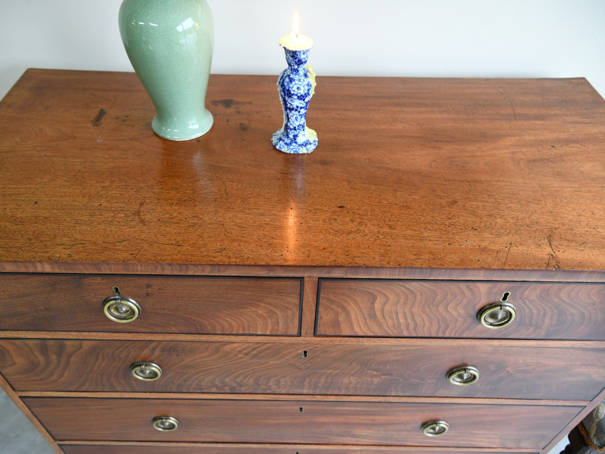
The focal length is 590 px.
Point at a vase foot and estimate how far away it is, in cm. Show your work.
Pixel: (182, 127)
Edges: (153, 129), (211, 125)
Span in the image = sqrt((211 - 153)**2 + (129 - 125)**2) = 58 px
Real span ~ 9.7 cm
Depth = focal length * real span / span in the image = 590 * 9.7 / 58 = 98.7 cm
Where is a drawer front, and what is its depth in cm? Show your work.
Pixel: (301, 422)
Edges: (32, 410), (563, 426)
Span in the image = sqrt((563 - 32)**2 + (426 - 410)**2) = 531 px
Real span ~ 97.0 cm
Depth = focal length * real span / span in the image = 590 * 97.0 / 531 = 107.8 cm
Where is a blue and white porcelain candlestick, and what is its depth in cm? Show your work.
Pixel: (296, 96)
Edges: (294, 153), (296, 13)
Span in the image = sqrt((296 - 294)**2 + (153 - 13)**2) = 140 px
Real span ~ 21.3 cm
Depth = focal length * real span / span in the image = 590 * 21.3 / 140 = 89.8 cm
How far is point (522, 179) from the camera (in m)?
0.914
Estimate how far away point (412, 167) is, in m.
0.934
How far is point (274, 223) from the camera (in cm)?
84.1
